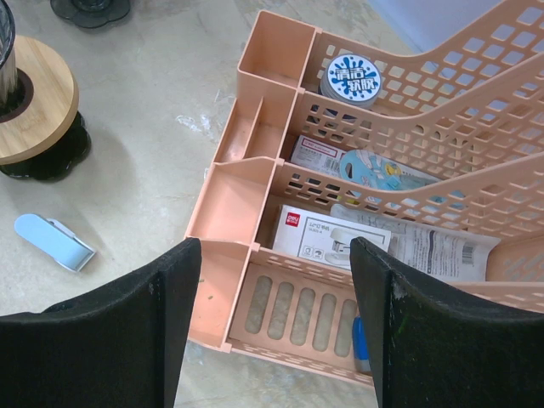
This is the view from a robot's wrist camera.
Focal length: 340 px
Q: What's the camera depth reading for the spot at [127, 287]? Reply in plain English.
A: 89mm, roughly.
Q: dist the spot at [93, 46] to the spot at [224, 380]? Reply in plain English.
A: Best guess: 414mm.
Q: How far is the spot at [224, 380] from where the picture was taken? Reply in plain English.
A: I'd estimate 321mm.
Q: What's the camera's distance to the spot at [300, 244]? Reply in plain English.
A: The depth is 323mm.
Q: Along the viewing direction, how far away is the spot at [153, 183]? Reply in plain English.
A: It's about 367mm away.
Q: 200mm — is the spot at [192, 207] closer than that to the camera? (yes/no)
A: no
Q: Based on this photo, what's the distance between the spot at [192, 207] and the spot at [153, 183]? Reply in plain English.
A: 52mm or so.
